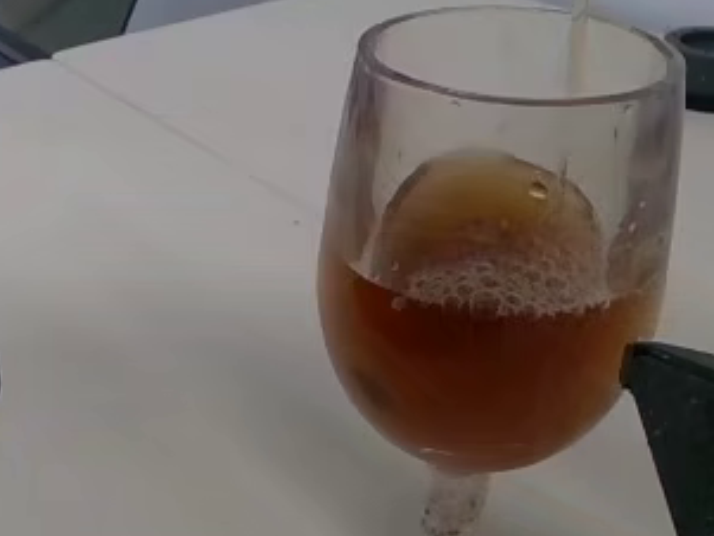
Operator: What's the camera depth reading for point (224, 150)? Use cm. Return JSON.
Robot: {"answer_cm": 57.1}
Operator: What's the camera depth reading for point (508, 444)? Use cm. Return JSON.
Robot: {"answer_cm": 18.7}
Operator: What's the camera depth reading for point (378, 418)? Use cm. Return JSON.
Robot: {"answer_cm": 19.5}
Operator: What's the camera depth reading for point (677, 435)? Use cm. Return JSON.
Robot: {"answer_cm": 9.9}
